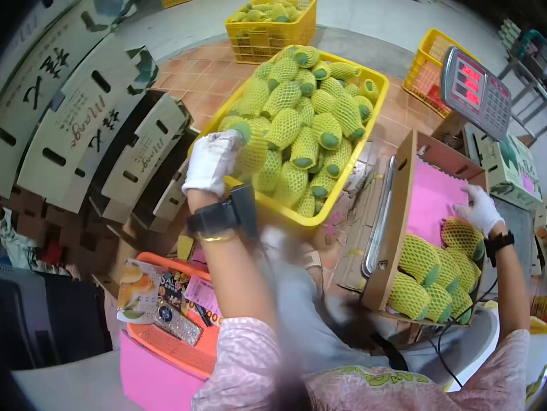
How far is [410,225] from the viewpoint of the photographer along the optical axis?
0.44 metres

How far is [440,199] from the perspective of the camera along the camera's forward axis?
429mm

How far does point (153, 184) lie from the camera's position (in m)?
0.63

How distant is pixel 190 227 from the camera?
246 millimetres

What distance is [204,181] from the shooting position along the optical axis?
242 mm

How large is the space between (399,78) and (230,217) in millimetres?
1254

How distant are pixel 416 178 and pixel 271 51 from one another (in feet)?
3.02

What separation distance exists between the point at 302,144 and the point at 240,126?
0.23m

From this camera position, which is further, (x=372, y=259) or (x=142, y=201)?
(x=142, y=201)

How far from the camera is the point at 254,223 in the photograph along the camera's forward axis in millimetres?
286

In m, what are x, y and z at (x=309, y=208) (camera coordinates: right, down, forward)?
(0.092, 0.006, 0.537)

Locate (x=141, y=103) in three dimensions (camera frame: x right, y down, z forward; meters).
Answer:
(-0.352, -0.267, 0.423)

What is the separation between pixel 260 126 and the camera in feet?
1.68

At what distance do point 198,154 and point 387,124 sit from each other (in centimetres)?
88.8

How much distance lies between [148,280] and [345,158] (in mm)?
654

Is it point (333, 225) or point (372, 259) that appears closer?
point (372, 259)

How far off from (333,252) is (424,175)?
39.3cm

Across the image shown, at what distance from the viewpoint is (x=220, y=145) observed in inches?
9.63

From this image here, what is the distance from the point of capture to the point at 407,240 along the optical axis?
0.35 m

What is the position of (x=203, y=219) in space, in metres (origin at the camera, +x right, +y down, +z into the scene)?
(-0.086, 0.016, 0.245)
